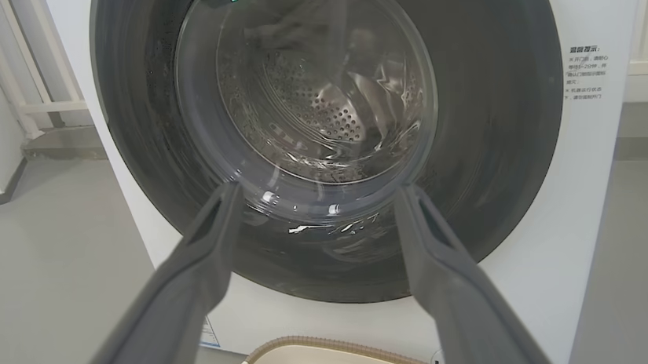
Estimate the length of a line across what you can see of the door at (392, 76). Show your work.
Actual size ~ 46.8 cm
Endpoints: (93, 76), (561, 76)
Size in the image = 561 - 93 = 468 px
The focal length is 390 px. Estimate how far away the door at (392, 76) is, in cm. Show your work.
Depth = focal length * actual size / size in the image = 390 * 46.8 / 468 = 39.0 cm
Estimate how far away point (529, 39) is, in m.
0.282
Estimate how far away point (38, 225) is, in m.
1.295
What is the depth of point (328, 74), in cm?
43.8
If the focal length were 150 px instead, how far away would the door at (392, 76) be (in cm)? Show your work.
Depth = focal length * actual size / size in the image = 150 * 46.8 / 468 = 15.0 cm
